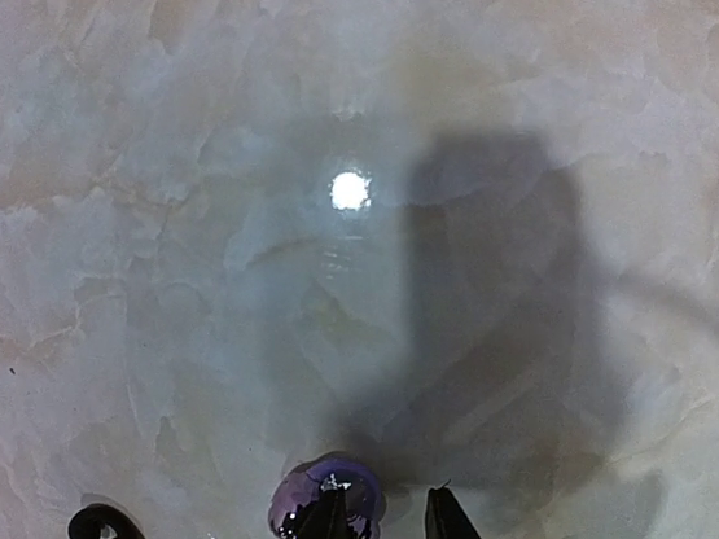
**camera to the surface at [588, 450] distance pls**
9.5 cm from the camera.

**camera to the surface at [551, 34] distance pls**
8.5 cm from the camera.

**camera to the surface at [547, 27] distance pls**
8.5 cm from the camera.

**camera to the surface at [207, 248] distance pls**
10.0 cm from the camera.

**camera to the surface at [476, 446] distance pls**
9.9 cm from the camera.

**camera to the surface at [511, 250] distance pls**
9.2 cm from the camera.

